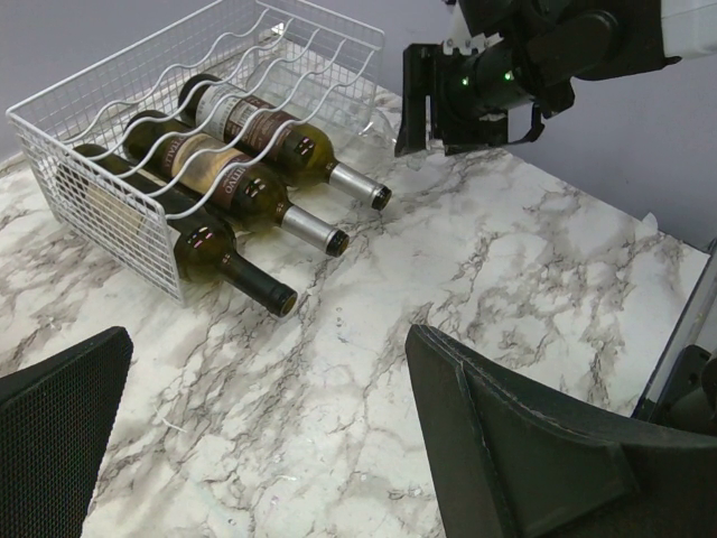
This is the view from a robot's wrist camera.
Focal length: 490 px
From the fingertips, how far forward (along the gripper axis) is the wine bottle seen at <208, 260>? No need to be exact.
approximately 9 in
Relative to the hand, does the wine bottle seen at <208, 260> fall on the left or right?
left
